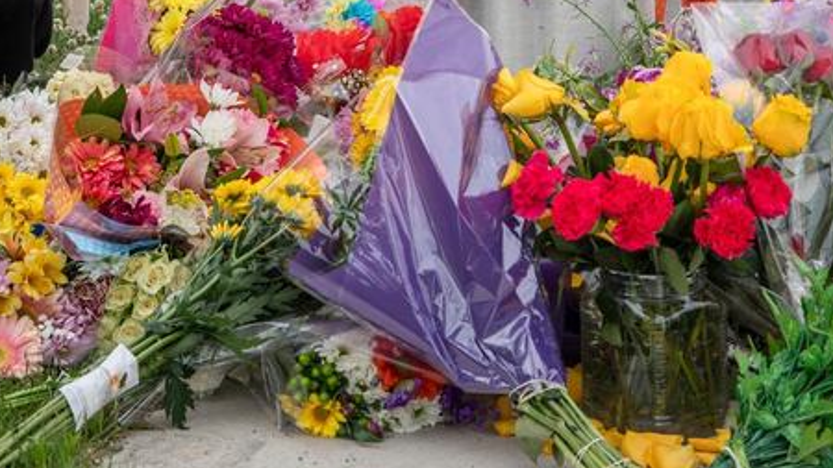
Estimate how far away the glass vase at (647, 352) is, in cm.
256.8
